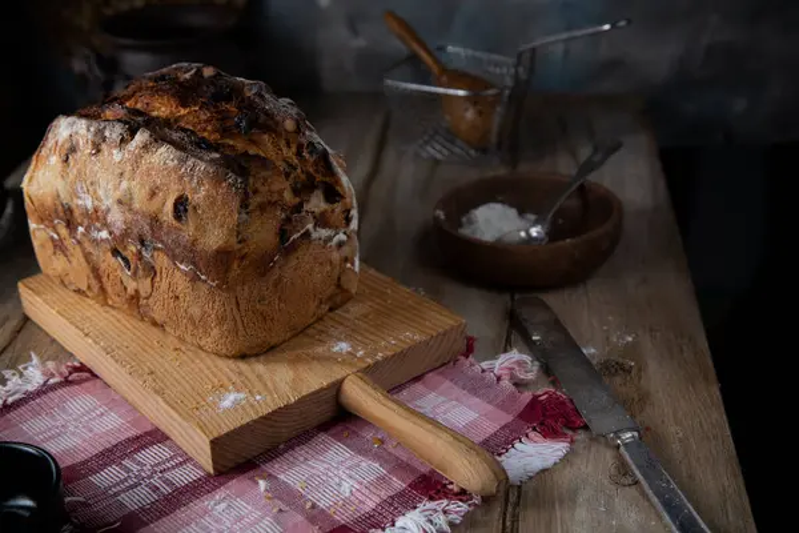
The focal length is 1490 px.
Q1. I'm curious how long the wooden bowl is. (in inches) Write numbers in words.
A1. Five inches.

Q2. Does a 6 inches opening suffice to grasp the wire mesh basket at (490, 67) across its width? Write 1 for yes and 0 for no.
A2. 1

